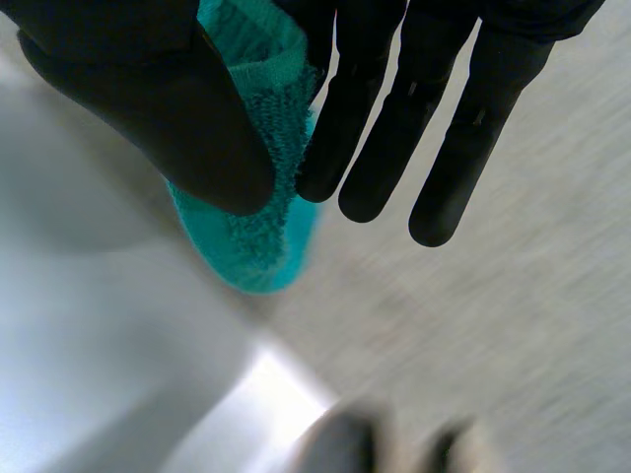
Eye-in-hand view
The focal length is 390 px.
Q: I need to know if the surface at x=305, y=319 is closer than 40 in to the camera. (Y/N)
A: Y
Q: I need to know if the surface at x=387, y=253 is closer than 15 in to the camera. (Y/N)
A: N
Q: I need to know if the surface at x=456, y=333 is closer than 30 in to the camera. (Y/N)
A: Y
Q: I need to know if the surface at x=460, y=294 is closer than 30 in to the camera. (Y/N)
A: Y
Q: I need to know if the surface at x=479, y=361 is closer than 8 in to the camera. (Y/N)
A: N
